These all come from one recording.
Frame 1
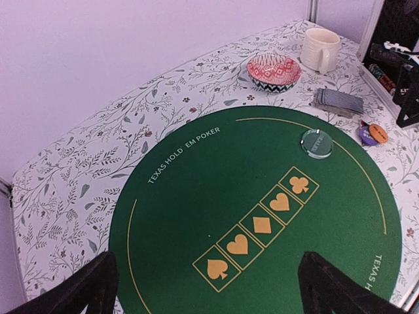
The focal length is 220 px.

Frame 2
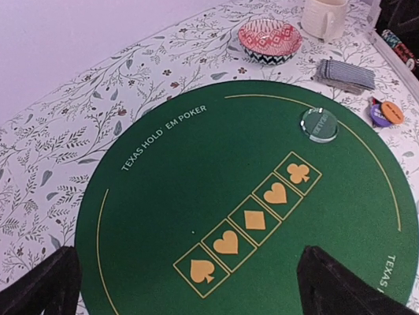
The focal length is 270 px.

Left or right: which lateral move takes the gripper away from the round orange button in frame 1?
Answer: left
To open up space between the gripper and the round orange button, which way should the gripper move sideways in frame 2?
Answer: left
